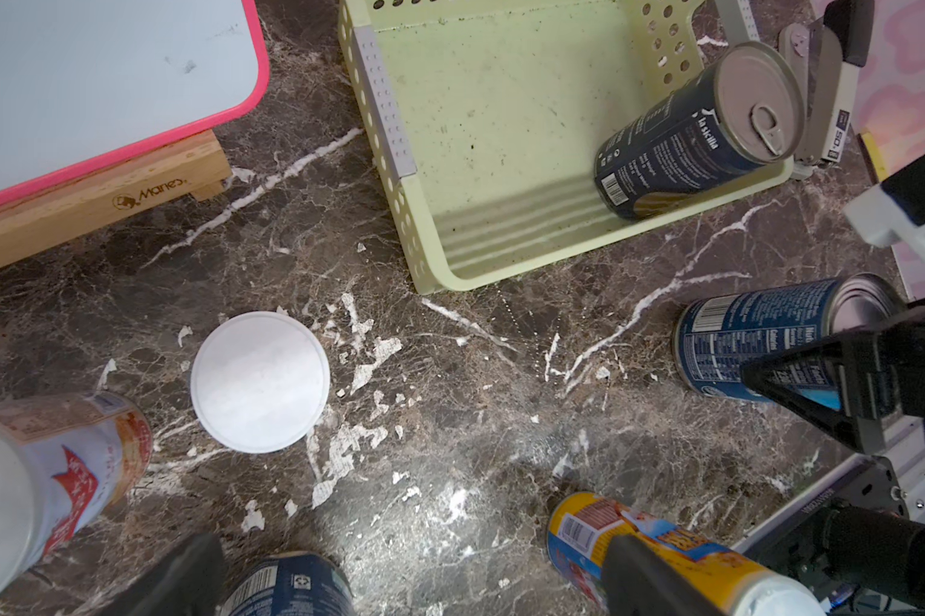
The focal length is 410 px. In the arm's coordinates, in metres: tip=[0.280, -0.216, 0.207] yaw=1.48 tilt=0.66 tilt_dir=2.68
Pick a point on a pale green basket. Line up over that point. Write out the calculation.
Pale green basket: pixel (503, 63)
Going straight down, the gripper lands at: (336, 443)
Gap right in the picture ≈ 0.127 m
Gap up in the picture ≈ 0.283 m
Picture right, in the arm's axes = (cos(yaw), sin(yaw)) = (cos(1.48), sin(1.48)) = (0.091, 0.996)
Picture up, in the arm's axes = (-sin(yaw), cos(yaw)) = (-0.996, 0.091)
Move = gap right × picture right + gap up × picture up = 0.127 × (0.091, 0.996) + 0.283 × (-0.996, 0.091) = (-0.270, 0.152) m
New position = tip + move = (0.280, -0.216) + (-0.270, 0.152) = (0.010, -0.064) m
Length of the move = √((-0.270)² + 0.152²) = 0.310 m
Already lined up (within 0.02 m)? 0.310 ≥ 0.02, so no
